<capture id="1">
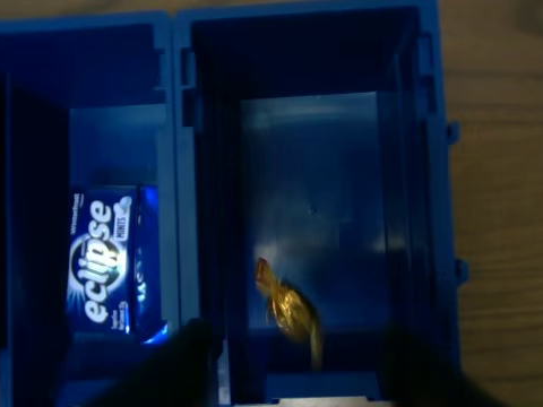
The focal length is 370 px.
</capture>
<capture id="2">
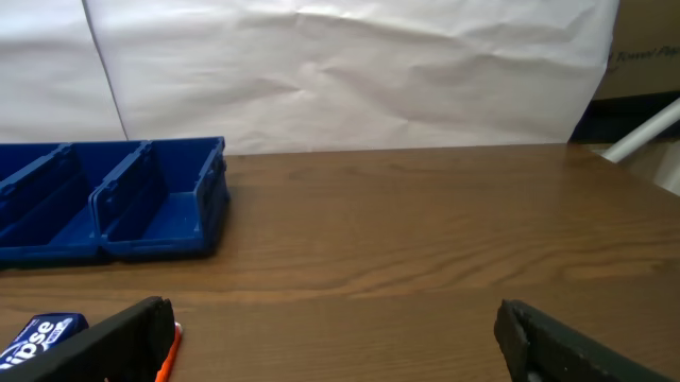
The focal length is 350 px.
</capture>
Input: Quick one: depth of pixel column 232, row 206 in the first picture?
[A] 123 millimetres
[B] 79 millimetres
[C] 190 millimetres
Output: C
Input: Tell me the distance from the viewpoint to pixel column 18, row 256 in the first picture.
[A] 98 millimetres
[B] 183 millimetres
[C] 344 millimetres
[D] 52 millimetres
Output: B
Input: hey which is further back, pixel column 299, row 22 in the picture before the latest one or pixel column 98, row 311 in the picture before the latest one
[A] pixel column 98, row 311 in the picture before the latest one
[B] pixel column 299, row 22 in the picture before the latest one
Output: A
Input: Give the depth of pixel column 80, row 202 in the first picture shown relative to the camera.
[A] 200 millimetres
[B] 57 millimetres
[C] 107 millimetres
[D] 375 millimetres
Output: A
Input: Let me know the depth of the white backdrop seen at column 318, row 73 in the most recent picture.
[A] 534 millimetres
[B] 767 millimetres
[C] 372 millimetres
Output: A
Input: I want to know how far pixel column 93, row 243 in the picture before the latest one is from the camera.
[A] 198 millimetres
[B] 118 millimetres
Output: A
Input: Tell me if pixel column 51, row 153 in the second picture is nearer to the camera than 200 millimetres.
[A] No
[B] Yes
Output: A
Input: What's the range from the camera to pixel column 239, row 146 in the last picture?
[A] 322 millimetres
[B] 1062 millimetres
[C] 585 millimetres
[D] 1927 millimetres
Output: C
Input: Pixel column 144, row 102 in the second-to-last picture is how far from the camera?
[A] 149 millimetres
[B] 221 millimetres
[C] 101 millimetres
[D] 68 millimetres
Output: B
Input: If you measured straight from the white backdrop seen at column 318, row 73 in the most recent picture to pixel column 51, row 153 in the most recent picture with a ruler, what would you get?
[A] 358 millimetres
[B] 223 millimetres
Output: A
